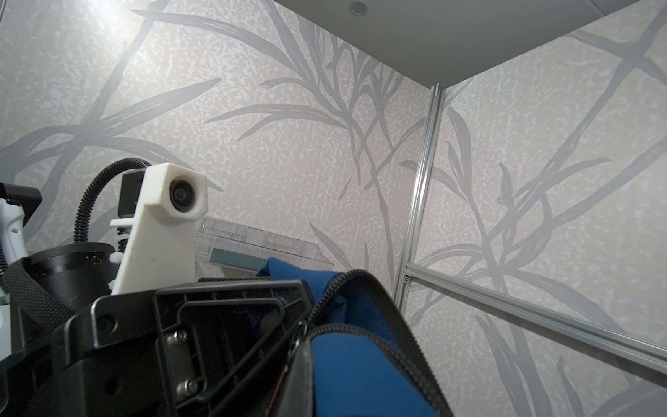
Point to the blue cloth. -> (x=352, y=372)
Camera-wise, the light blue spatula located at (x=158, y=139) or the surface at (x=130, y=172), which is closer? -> This photo doesn't show any light blue spatula.
I'd like to know which is nearer the camera: the surface at (x=403, y=9) or the surface at (x=187, y=78). -> the surface at (x=187, y=78)
